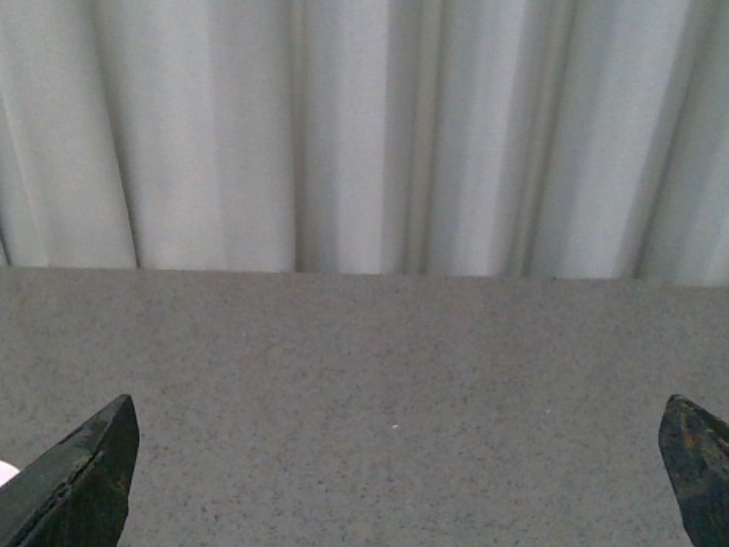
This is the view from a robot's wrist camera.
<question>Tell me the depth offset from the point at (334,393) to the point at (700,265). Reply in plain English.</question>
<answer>Around 7.3 in, I think.</answer>
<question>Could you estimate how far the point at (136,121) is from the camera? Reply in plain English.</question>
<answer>That's 24.0 in.</answer>
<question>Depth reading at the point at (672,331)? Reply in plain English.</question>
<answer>24.6 in, roughly.</answer>
